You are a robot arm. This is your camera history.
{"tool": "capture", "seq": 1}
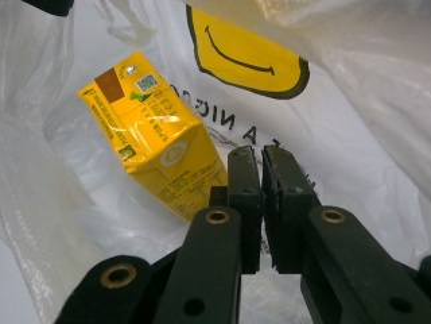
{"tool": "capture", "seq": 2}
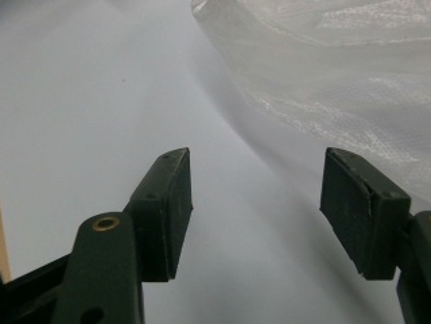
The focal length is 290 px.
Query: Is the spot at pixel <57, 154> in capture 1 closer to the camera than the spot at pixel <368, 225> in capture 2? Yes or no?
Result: No
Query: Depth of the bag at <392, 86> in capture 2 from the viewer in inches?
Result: 5.4 inches
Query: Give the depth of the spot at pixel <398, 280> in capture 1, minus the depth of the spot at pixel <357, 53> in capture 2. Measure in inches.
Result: -4.3 inches
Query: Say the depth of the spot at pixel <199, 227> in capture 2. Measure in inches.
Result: 5.8 inches
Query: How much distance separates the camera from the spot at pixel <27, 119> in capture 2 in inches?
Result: 9.7 inches
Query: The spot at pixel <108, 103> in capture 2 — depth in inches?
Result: 8.6 inches
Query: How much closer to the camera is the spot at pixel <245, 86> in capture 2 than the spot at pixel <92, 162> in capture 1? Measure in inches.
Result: 3.7 inches
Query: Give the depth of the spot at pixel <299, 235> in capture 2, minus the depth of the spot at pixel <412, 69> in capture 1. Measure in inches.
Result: -1.6 inches
